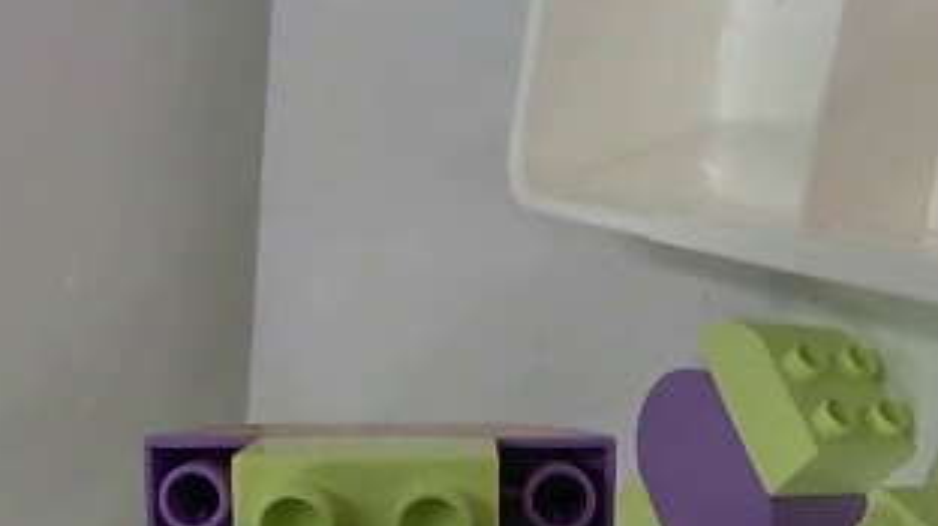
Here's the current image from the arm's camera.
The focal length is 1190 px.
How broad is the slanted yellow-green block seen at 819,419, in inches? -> That'd be about 1.4 in.
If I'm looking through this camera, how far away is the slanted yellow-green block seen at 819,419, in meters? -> Its depth is about 0.265 m.
